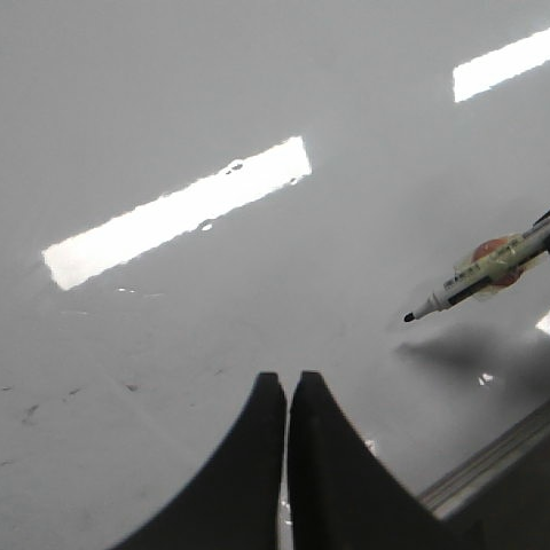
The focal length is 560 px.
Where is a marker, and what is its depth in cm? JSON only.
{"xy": [505, 260], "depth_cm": 31.6}
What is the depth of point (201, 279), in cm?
35.5
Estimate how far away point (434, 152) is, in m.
0.441
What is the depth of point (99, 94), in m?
0.390
